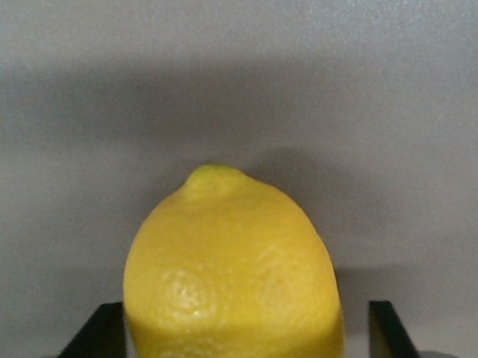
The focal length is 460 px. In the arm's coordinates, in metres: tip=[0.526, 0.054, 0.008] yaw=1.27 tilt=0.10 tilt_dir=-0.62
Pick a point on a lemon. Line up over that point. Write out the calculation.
Lemon: pixel (233, 308)
Spot straight below the gripper: (246, 313)
Error right in the picture: about 0.001 m
Error up in the picture: about 0.025 m
Picture right, in the arm's axes = (cos(yaw), sin(yaw)) = (cos(1.27), sin(1.27)) = (0.296, 0.955)
Picture up, in the arm's axes = (-sin(yaw), cos(yaw)) = (-0.955, 0.296)
Move = error right * picture right + error up * picture up = 0.001 * (0.296, 0.955) + 0.025 * (-0.955, 0.296) = (-0.024, 0.008) m
Target = tip + move = (0.526, 0.054) + (-0.024, 0.008) = (0.502, 0.062) m
Length of the move = sqrt((-0.024)^2 + 0.008^2) = 0.025 m
Already lined up (within 0.02 m)? 0.025 >= 0.02, so no
